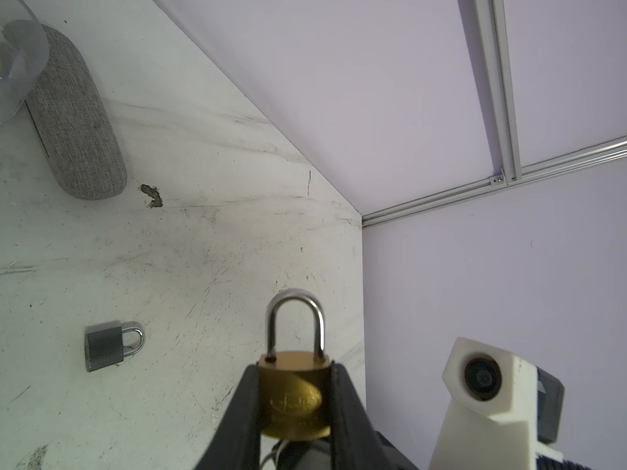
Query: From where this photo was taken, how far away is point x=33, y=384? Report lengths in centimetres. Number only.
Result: 20.5
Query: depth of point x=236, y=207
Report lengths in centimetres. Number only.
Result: 42.7
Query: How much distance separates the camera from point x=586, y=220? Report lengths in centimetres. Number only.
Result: 59.0
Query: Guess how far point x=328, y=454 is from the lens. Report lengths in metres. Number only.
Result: 0.072
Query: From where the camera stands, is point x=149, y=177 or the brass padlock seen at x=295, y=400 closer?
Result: brass padlock seen at x=295, y=400
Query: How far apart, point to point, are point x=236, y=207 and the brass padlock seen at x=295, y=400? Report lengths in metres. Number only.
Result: 0.382
